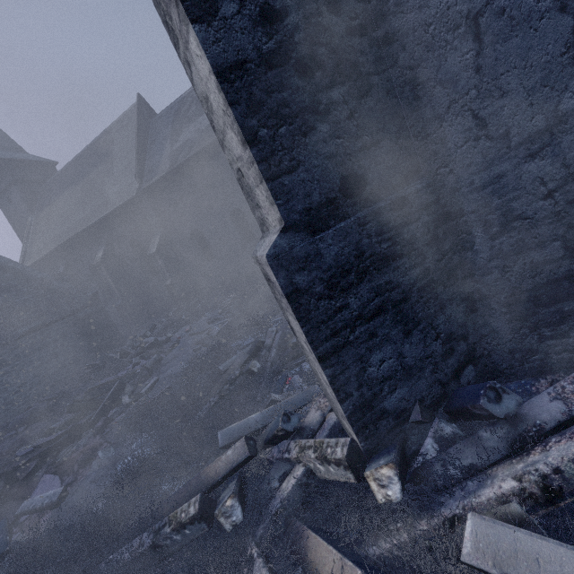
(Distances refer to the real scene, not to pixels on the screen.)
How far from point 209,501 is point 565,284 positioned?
131 inches

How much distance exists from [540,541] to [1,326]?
15.2 metres

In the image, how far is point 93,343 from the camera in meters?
13.5

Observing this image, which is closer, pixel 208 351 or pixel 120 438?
pixel 120 438

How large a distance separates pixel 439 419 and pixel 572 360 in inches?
45.2

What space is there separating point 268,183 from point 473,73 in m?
1.53

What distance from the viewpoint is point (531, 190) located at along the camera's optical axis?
6.54 ft

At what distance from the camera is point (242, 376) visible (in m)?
4.75

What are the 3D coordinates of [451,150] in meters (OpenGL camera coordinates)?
(1.17, 0.97, -2.04)

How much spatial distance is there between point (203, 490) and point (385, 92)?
3679mm

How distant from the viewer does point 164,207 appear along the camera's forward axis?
16.3m

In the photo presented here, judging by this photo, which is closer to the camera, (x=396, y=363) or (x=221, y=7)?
(x=221, y=7)

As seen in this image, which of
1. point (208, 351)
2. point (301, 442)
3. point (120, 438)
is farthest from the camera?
point (208, 351)

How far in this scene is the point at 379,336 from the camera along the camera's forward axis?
6.93 feet

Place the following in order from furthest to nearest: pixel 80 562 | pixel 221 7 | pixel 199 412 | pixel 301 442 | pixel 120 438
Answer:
pixel 120 438 > pixel 199 412 > pixel 80 562 > pixel 301 442 > pixel 221 7

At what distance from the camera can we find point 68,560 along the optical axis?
2605 millimetres

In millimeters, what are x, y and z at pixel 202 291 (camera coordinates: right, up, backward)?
(-5177, -247, -17531)

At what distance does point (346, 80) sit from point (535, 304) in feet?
7.13

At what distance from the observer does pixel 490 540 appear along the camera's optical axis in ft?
4.74

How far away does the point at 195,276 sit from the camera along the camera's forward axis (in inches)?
682

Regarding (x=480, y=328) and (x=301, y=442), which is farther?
(x=301, y=442)

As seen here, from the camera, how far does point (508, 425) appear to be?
2.05 meters

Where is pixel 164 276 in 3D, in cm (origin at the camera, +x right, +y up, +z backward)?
(-685, 58, -1606)
